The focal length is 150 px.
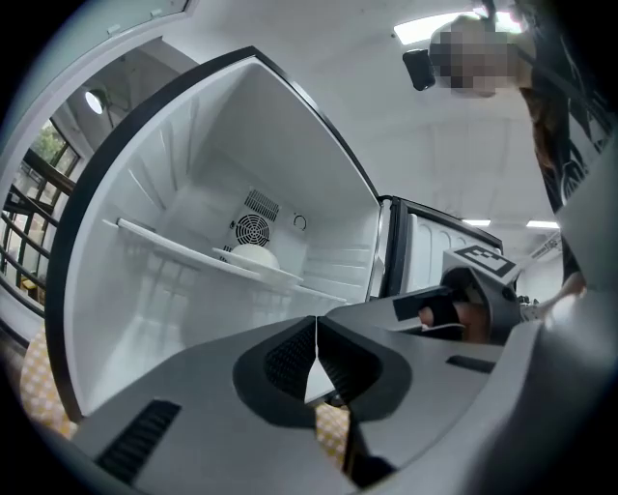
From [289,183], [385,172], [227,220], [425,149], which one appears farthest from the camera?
[385,172]

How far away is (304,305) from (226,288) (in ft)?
0.630

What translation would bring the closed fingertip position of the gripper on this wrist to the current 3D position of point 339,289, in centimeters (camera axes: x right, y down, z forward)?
(5.5, 4.1, 20.3)

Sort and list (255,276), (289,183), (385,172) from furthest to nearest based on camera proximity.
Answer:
(385,172) > (289,183) > (255,276)

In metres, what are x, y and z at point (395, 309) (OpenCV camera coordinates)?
(0.056, 0.042, 0.085)

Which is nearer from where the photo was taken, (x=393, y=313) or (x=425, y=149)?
(x=393, y=313)

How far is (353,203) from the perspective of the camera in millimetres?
340

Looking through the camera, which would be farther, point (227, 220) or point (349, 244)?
point (349, 244)

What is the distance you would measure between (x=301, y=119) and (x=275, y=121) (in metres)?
0.043

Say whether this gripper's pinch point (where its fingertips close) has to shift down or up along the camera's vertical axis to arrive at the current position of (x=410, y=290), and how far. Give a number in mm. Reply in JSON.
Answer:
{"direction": "down", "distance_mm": 32}

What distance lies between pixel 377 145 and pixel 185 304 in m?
3.275

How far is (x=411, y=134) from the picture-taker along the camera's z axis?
1884 millimetres

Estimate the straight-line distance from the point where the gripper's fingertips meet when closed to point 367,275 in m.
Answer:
0.205

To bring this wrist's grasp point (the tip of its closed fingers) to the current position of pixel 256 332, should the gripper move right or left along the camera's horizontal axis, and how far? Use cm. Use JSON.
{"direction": "left", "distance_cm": 4.1}

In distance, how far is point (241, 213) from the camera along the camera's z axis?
30.3 cm

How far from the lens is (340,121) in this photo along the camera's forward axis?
2002mm

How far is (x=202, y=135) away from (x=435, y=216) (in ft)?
1.595

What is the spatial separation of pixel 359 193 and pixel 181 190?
363 millimetres

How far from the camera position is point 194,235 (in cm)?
23.5

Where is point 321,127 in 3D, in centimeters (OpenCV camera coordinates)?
(1.5, -18.4, 18.7)

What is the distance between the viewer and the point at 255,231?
32.1cm

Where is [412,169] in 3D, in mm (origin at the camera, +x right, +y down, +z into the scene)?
(2133, -1630, 2489)

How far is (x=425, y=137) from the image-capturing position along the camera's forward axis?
1818 millimetres

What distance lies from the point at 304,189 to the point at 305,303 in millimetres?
285

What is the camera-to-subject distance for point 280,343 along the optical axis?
68 mm

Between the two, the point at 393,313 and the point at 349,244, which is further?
the point at 349,244

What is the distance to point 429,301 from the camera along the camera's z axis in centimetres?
7.9
